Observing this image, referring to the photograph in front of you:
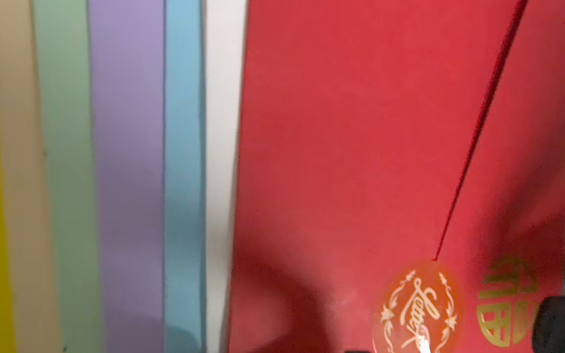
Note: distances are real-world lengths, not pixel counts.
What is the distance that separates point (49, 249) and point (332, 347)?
0.228 ft

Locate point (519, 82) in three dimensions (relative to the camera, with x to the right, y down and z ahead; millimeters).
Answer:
(74, -28, 129)

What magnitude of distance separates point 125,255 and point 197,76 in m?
0.040

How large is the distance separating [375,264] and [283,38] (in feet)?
0.195

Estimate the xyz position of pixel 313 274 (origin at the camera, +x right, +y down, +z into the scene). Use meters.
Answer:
(0.008, 0.022, 0.105)

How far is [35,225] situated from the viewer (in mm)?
83

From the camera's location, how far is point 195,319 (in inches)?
3.92

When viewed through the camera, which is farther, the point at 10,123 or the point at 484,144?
the point at 484,144

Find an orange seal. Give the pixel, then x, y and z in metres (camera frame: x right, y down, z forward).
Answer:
[420,319], at (0.039, 0.037, 0.120)

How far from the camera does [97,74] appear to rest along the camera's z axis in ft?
0.276

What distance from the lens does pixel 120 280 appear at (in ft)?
0.301

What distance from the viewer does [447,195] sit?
0.120 meters

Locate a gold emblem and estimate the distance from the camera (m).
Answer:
(506, 299), 0.135 m

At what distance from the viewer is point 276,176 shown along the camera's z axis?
0.099 metres

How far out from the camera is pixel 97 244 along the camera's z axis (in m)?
0.089

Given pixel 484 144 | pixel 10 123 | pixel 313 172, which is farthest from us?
pixel 484 144

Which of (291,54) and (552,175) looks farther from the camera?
(552,175)

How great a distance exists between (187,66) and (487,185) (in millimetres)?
94

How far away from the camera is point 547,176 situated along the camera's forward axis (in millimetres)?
141
